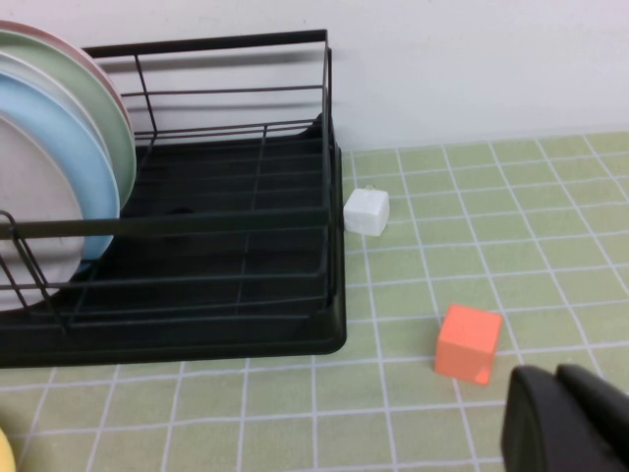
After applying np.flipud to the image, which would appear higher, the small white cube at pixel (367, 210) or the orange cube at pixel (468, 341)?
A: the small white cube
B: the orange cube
B
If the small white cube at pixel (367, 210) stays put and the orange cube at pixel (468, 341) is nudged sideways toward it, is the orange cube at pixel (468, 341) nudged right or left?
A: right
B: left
B
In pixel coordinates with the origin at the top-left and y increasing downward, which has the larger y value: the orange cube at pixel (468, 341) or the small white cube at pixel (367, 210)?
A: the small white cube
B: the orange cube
B
